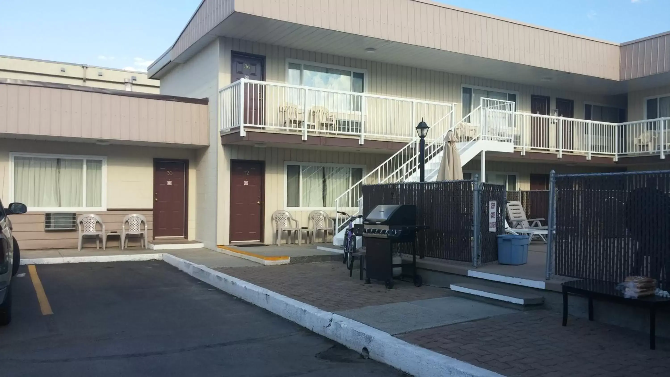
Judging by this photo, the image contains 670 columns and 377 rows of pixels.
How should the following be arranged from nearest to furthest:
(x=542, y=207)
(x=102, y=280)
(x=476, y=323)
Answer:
(x=476, y=323)
(x=102, y=280)
(x=542, y=207)

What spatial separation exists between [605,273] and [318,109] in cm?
860

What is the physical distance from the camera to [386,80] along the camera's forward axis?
16.4 meters

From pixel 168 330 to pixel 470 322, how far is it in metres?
3.63

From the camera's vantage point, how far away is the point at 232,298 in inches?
343

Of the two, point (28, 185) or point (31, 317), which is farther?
point (28, 185)

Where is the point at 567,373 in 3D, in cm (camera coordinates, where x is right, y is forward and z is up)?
(202, 477, -161)

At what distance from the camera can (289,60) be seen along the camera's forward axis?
14.9m

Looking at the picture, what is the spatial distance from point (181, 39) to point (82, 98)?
12.3ft

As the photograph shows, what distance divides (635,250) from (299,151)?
1012 centimetres

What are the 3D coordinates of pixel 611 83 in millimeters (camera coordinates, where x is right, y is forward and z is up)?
(9313, 18516, 3533)

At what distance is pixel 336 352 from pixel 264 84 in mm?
8543

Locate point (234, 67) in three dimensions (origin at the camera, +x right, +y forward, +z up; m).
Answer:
(-2.58, 14.13, 3.12)

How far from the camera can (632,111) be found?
19.6 meters

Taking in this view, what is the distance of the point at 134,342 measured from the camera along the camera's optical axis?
6129mm

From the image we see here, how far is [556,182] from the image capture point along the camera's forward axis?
7.47m

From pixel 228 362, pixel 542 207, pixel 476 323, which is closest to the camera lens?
pixel 228 362

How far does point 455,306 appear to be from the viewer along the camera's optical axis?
7402 mm

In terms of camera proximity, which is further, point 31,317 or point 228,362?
point 31,317

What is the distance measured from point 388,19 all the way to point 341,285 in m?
7.82

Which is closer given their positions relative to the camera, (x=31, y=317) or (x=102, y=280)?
(x=31, y=317)

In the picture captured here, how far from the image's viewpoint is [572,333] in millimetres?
6086

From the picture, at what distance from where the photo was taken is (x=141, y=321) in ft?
23.2
